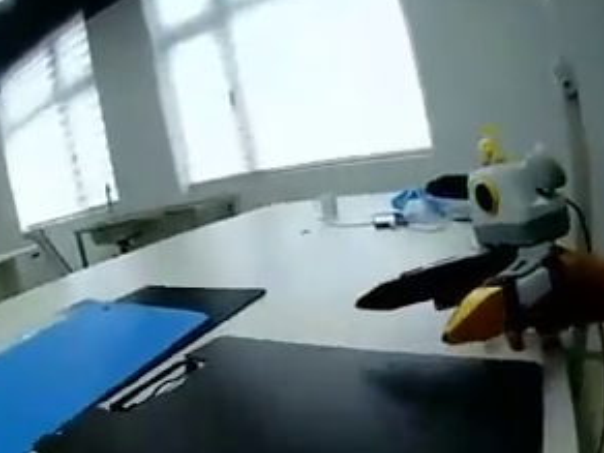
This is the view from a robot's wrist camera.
(1) depth of the point at column 218, row 267
I need it in centimeters.
Solution: 85.1 cm
(2) Estimate depth: the point at column 27, row 240. I need it in centimeters.
Solution: 423.4 cm
(3) what is distance of the point at column 249, row 94 to the camera
I need it in centimeters.
Solution: 269.4 cm
(4) Can you tell how much farther the camera is from the point at column 106, row 282 than from the point at column 263, row 439 in centimeters?
Solution: 65.8 cm
(5) Say the depth of the point at column 511, row 272. I need it in centimeters.
Solution: 26.7 cm
(6) How far back from the lens is the point at column 526, row 257 in centimeters?
Solution: 28.7 cm
(7) how far apart the point at column 526, row 257 and the point at column 106, row 282
I need it in centimeters.
Solution: 87.1 cm
